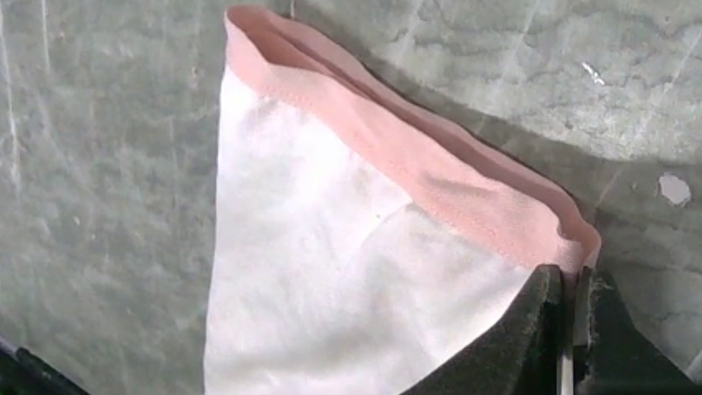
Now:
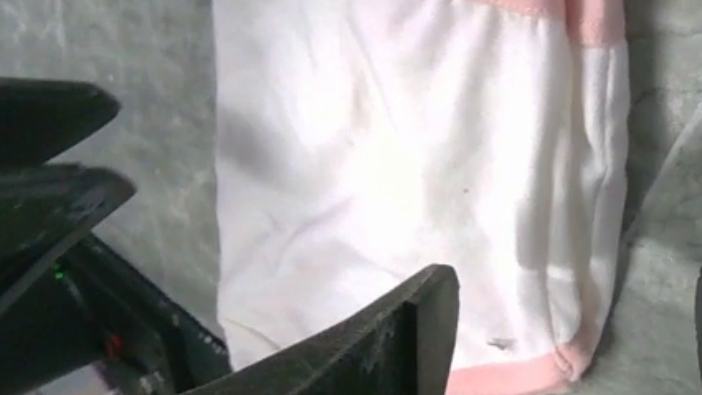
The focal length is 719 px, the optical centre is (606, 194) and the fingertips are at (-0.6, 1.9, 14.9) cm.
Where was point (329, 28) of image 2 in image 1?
[351, 236]
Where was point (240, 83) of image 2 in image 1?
[243, 256]
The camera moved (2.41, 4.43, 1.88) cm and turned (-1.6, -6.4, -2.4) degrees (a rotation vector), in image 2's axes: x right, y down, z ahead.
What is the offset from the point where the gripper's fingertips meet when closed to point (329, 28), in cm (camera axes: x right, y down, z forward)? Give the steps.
Same point in image 1: (351, 236)
Lens distortion: small
Without the rotation = (351, 236) rotated by (1.6, 6.4, 2.4) degrees = (437, 206)
Parallax in y = 206 − 28 = 178 px
Pixels from centre = 206 − 194 = 12 px
Depth = (focal length × move down − pixels from centre × move ahead) / parallax = (719 × 4.43 − 12 × 1.88) / 178 = (3185.17 − 22.56) / 178 = 3162.61 / 178 = 17.8 cm
Right of the camera = (x − centre x) × depth / focal length = (329 − 606) × 17.8 / 719 = -6.9 cm
Down from the camera = (y − centre y) × depth / focal length = (28 − 194) × 17.8 / 719 = -4.1 cm
Offset = (right, down, depth) − fingertips = (-6.9, -4.1, 17.8) − (-0.6, 1.9, 14.9) = (-6.3, -6.0, 2.9) cm
Between the fingers? no
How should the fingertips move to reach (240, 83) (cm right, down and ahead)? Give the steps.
Same point in image 1: (243, 256)
Lens distortion: small
Without the rotation = (243, 256) rotated by (1.6, 6.4, 2.4) degrees = (338, 220)
Parallax in y = 220 − 83 = 137 px
Pixels from centre = 220 − 194 = 26 px
Depth = (focal length × move down − pixels from centre × move ahead) / parallax = (719 × 4.43 − 26 × 1.88) / 137 = (3185.17 − 48.88) / 137 = 3136.29 / 137 = 22.9 cm
Right of the camera = (x − centre x) × depth / focal length = (240 − 606) × 22.9 / 719 = -11.7 cm
Down from the camera = (y − centre y) × depth / focal length = (83 − 194) × 22.9 / 719 = -3.5 cm
Offset = (right, down, depth) − fingertips = (-11.7, -3.5, 22.9) − (-0.6, 1.9, 14.9) = (-11.1, -5.4, 8.0) cm
Between the fingers? no
